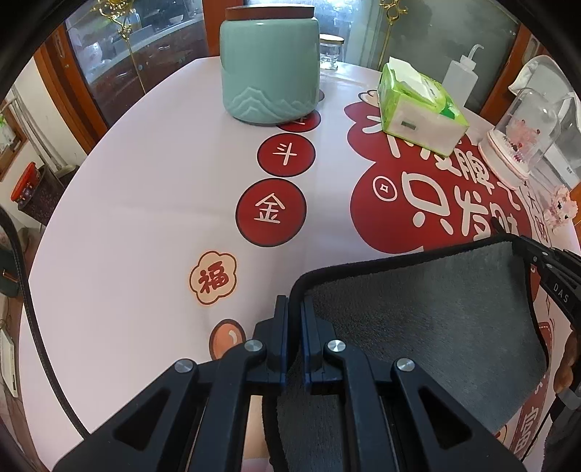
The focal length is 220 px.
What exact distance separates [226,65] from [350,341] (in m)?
0.265

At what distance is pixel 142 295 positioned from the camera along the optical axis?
0.144 meters

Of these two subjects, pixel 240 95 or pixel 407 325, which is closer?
pixel 407 325

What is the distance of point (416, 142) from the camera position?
223 millimetres

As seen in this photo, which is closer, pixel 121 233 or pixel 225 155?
pixel 121 233

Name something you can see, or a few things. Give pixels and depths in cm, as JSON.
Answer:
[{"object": "teal jar", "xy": [271, 69], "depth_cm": 15.9}, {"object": "grey towel", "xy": [418, 327], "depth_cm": 13.6}, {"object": "tablecloth", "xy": [145, 203], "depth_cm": 17.9}]

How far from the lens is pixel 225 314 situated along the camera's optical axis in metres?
0.143

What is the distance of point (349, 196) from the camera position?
0.611 feet

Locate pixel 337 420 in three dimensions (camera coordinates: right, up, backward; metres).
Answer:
(0.031, -0.113, -0.109)

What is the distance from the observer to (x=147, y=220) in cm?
17.2

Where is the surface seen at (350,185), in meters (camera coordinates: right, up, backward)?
(0.055, 0.054, -0.191)

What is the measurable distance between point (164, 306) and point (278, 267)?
0.090 meters

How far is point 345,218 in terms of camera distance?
0.580 feet

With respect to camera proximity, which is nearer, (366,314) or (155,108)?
(366,314)

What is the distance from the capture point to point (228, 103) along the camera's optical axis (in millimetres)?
207

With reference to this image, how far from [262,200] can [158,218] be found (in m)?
0.094

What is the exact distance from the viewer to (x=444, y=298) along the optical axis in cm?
14.5

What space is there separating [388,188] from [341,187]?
48 mm
